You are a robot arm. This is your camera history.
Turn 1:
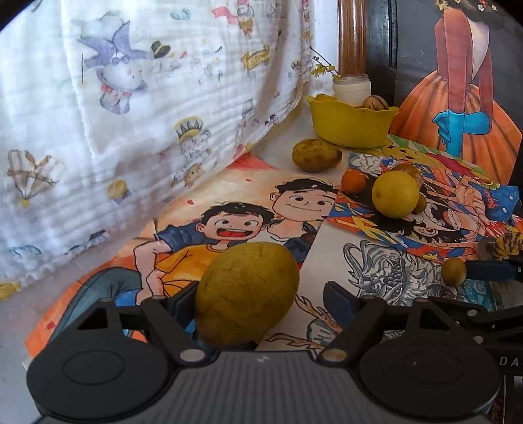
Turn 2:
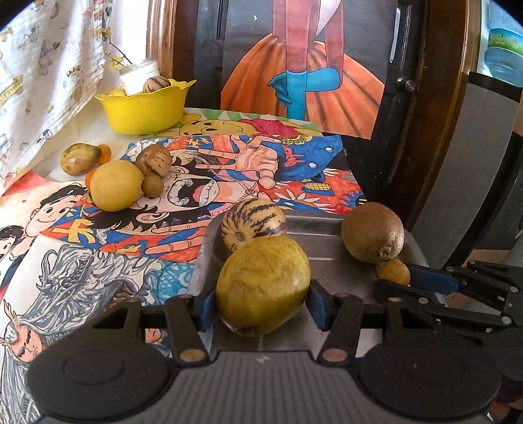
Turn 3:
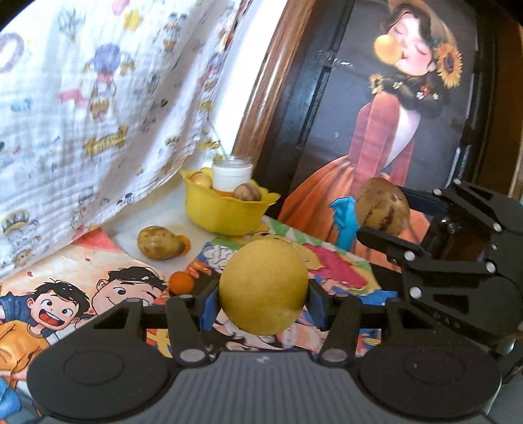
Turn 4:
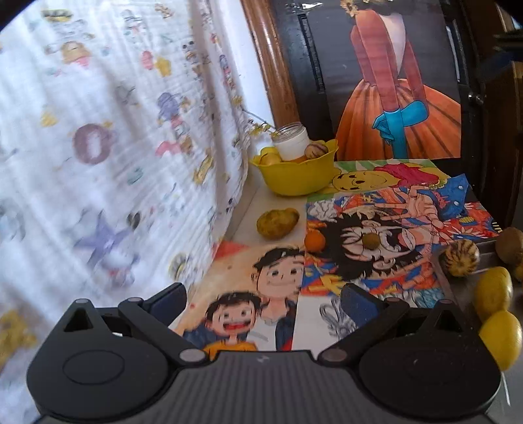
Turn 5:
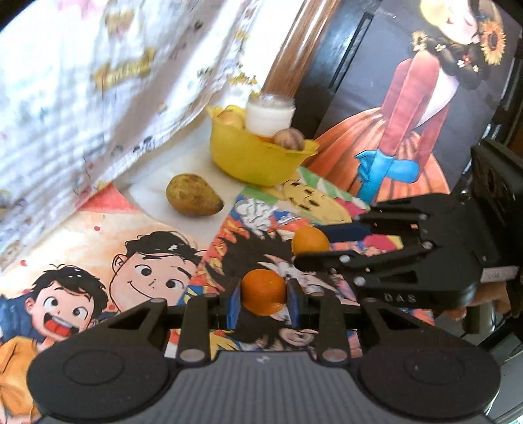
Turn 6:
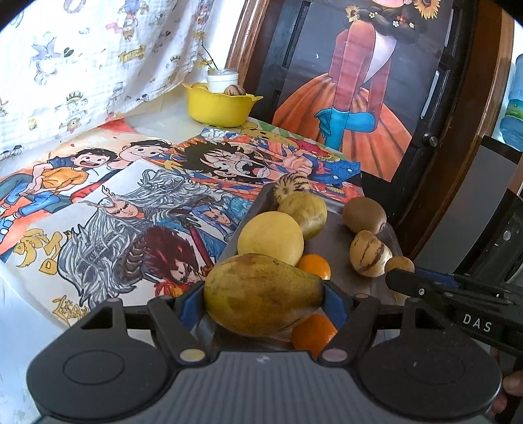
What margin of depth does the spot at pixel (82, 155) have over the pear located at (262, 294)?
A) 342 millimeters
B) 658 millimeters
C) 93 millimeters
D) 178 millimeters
D)
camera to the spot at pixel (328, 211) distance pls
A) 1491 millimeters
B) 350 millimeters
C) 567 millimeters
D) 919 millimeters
B)
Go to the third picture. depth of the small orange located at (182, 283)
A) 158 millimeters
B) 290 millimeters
B)
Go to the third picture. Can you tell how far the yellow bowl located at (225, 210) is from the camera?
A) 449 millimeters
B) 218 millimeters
A)
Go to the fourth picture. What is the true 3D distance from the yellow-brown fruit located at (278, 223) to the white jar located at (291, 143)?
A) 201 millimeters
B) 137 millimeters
A)
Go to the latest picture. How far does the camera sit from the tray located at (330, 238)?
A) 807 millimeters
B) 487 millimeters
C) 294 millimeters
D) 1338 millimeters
C)
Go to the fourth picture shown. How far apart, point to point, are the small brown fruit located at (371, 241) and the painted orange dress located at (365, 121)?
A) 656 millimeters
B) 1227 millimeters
A)
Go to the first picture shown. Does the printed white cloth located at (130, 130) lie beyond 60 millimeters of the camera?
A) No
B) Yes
B)
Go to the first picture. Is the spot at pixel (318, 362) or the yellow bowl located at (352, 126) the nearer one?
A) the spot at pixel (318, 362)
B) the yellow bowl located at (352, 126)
A)
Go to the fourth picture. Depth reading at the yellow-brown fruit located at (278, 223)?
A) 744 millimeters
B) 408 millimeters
B)
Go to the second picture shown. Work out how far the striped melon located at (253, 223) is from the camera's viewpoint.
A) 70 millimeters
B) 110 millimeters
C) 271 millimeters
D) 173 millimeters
D)
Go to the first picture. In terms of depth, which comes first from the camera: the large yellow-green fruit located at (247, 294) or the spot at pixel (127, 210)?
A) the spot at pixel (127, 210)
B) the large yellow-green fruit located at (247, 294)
B)
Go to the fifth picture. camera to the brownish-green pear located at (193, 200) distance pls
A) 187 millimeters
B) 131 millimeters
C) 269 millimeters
C)
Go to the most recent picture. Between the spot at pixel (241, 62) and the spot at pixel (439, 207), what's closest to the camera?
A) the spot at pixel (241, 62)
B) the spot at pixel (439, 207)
A)
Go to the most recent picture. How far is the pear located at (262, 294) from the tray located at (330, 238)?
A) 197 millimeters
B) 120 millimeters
A)
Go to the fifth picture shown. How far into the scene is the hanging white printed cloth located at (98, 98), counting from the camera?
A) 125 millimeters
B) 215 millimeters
A)
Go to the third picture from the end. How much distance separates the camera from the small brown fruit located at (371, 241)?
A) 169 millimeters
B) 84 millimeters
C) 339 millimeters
C)
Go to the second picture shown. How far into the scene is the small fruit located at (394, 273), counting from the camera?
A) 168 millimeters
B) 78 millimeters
A)
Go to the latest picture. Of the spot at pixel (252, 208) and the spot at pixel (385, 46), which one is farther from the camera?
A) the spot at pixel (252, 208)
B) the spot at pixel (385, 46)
B)
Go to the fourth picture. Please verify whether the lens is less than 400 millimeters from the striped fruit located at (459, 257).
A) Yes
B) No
A)
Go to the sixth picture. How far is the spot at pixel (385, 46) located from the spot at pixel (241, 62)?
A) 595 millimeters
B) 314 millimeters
A)
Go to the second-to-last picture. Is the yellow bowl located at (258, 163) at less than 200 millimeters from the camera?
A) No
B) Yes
A)
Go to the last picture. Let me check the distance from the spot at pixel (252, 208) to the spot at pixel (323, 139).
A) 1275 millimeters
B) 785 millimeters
B)
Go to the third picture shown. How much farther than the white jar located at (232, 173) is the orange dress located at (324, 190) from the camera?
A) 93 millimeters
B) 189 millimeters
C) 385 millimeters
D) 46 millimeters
C)
